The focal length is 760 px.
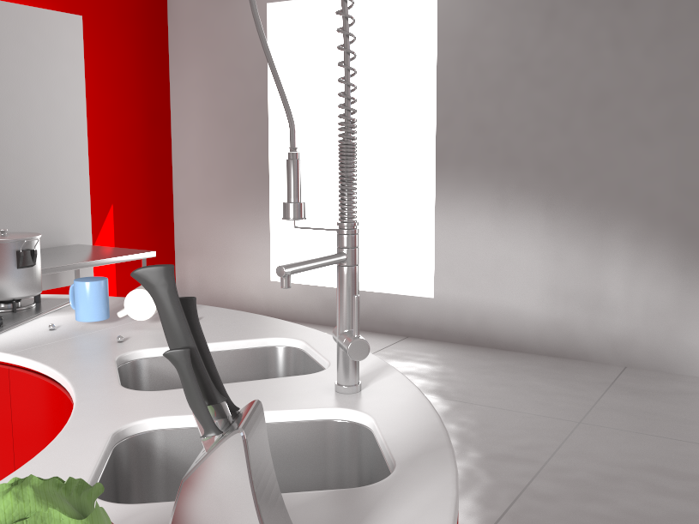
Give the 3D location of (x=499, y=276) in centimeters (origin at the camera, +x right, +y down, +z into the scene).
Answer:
(99, 10, 498)

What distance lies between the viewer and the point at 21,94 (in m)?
4.79

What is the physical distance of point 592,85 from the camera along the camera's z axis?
451cm

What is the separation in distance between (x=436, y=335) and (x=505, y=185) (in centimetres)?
115

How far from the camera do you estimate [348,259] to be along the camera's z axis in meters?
1.35

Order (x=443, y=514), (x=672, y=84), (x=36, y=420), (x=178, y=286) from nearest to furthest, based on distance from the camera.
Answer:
(x=443, y=514), (x=36, y=420), (x=672, y=84), (x=178, y=286)

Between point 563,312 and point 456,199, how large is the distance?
40.0 inches

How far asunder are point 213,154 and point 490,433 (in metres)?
3.51

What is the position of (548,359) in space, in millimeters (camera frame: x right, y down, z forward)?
(1261, 619, 4790)

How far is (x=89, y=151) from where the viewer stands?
5.63m

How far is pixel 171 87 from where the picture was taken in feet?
20.5

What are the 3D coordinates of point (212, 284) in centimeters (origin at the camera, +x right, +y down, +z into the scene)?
(-112, 18, 629)

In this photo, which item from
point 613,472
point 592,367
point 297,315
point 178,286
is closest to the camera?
point 613,472

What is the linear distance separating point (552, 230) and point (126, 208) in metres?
3.26

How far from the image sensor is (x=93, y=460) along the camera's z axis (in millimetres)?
1102

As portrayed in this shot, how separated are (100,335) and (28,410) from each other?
0.25 meters

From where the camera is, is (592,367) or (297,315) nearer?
(592,367)

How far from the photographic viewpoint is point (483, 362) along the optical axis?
474 cm

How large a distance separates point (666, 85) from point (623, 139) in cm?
38

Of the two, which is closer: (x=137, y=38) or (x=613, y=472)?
(x=613, y=472)

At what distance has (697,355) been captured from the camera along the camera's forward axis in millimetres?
4398

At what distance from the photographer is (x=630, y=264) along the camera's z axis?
453cm

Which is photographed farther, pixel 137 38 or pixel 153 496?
pixel 137 38
